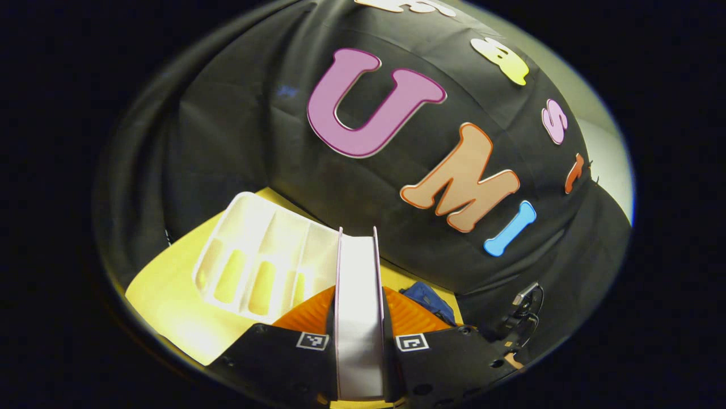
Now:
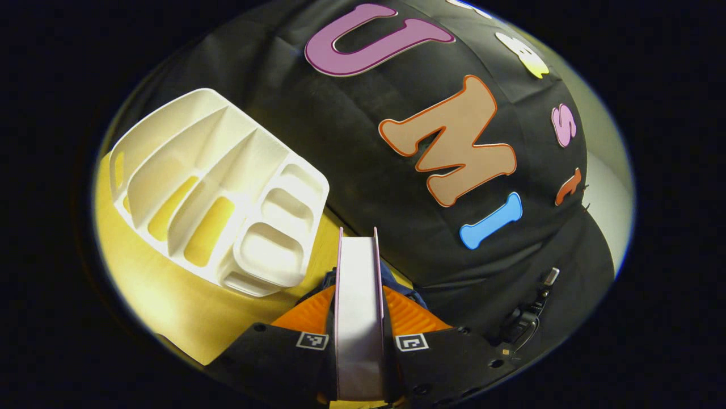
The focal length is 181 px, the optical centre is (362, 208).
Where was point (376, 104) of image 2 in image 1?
[392, 171]
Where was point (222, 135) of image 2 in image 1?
[279, 229]
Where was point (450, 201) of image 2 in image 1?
[470, 227]
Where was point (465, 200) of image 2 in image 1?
[482, 222]
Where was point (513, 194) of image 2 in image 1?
[523, 203]
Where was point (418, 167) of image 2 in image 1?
[438, 212]
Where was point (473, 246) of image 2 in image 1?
[499, 254]
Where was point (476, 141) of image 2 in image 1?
[481, 178]
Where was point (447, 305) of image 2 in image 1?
[489, 304]
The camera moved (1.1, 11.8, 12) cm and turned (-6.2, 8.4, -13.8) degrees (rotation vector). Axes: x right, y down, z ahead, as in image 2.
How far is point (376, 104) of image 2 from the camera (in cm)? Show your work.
Match in image 1: (392, 171)
Lens distortion: too large to triangulate
Depth ≈ 34.6 cm
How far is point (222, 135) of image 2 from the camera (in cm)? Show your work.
Match in image 1: (279, 229)
Lens distortion: too large to triangulate
Depth ≈ 24.1 cm
